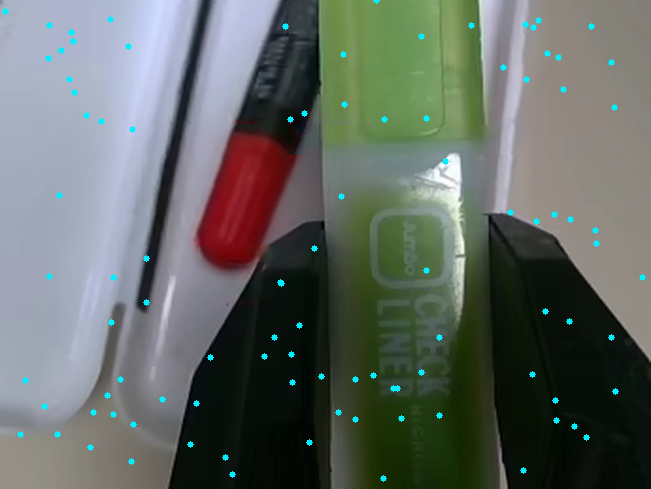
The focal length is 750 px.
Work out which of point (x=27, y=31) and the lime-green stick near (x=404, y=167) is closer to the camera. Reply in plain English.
It's the lime-green stick near (x=404, y=167).
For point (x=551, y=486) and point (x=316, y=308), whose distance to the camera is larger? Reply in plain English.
Point (x=316, y=308) is deeper.
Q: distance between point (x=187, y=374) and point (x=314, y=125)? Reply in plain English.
Close to 2.8in.
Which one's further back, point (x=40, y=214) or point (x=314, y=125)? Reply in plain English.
Point (x=314, y=125).
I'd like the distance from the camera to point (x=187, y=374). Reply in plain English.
Roughly 7.2in.
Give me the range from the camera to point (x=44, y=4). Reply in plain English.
The camera is 6.7in from point (x=44, y=4).
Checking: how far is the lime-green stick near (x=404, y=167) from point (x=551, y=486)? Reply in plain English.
Straight line: 1.9in.
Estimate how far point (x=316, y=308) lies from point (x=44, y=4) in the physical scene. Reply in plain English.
About 4.6in.
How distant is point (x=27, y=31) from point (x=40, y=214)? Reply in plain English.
Roughly 1.6in.
